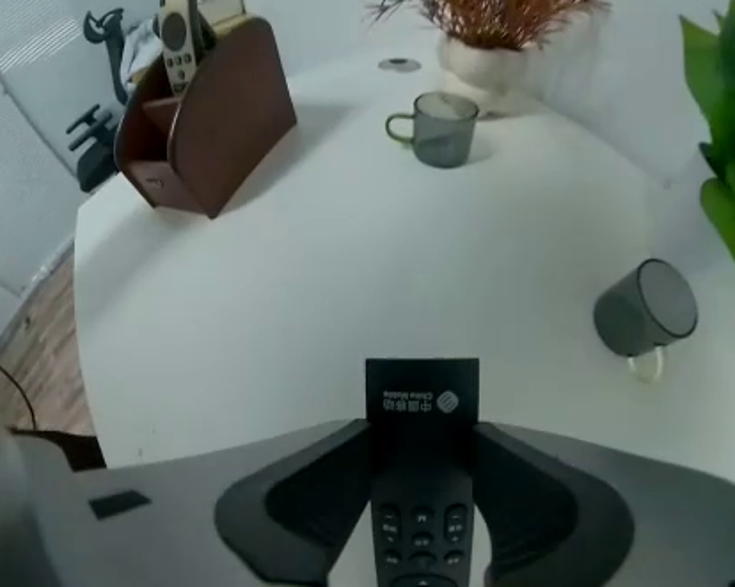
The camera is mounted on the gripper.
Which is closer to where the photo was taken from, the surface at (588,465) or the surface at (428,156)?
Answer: Looks like the surface at (588,465).
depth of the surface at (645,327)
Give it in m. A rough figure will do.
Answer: Approximately 0.10 metres.
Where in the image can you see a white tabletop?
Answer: (258,286)
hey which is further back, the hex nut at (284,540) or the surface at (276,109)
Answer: I'd need a view that shows the hex nut, and this one doesn't.
